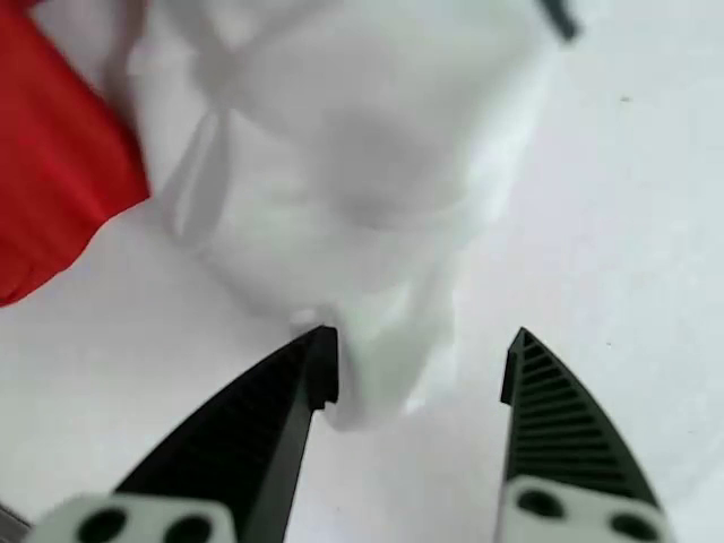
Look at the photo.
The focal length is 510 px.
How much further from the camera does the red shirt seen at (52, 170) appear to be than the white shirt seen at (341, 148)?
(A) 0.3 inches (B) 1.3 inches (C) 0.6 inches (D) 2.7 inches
(B) 1.3 inches
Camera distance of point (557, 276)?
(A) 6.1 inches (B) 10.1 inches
(A) 6.1 inches
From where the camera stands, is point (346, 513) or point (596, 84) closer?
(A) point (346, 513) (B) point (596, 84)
(B) point (596, 84)
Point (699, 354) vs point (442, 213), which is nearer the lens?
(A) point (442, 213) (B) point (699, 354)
(A) point (442, 213)
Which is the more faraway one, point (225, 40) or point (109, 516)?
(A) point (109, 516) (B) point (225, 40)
(B) point (225, 40)
